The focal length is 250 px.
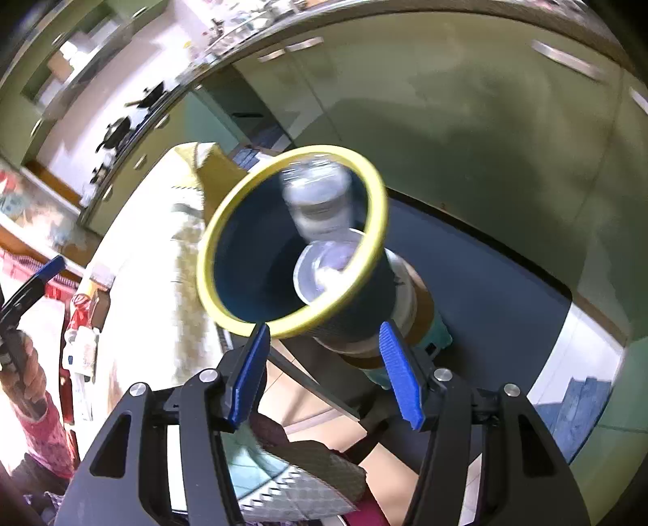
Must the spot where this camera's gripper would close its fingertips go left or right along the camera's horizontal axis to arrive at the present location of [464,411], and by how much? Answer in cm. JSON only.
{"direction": "right", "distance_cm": 4.0}

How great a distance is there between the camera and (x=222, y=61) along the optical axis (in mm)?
749

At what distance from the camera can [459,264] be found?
79.6cm

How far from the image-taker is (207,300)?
25.4 centimetres

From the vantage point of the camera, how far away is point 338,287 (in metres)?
0.191

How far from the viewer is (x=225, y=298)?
0.281 meters

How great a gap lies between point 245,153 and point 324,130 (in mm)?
1160

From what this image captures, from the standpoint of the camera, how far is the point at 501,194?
506mm

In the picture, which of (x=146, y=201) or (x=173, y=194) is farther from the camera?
(x=146, y=201)

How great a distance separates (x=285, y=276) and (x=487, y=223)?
0.646 meters

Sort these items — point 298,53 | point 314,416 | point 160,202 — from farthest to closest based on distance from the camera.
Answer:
1. point 314,416
2. point 298,53
3. point 160,202

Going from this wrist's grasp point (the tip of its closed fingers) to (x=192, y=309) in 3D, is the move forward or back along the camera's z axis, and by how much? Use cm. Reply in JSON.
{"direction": "forward", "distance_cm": 11.4}

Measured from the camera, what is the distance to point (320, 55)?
0.486 m

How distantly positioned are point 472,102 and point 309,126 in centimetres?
71.2

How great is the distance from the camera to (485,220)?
0.653 m

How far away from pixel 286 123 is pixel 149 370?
1113 mm

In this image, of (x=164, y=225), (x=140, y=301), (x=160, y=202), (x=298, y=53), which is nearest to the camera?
(x=140, y=301)

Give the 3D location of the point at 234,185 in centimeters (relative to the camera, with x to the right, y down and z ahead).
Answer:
(-21.6, -19.4, 56.2)

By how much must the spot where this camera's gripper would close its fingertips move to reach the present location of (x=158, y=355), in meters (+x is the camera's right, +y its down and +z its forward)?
(-0.155, 0.047, 0.057)

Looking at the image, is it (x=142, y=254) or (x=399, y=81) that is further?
(x=399, y=81)

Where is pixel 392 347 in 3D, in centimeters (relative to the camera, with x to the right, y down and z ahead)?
(2.9, 3.4, 9.7)

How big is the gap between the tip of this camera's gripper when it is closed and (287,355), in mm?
865

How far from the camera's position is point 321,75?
1.859 ft

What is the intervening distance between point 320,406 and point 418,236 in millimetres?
721

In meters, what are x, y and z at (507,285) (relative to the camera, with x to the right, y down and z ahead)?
(0.628, 0.068, 0.682)

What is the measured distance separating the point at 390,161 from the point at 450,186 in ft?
0.736

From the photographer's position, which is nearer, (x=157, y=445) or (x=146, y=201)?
(x=157, y=445)
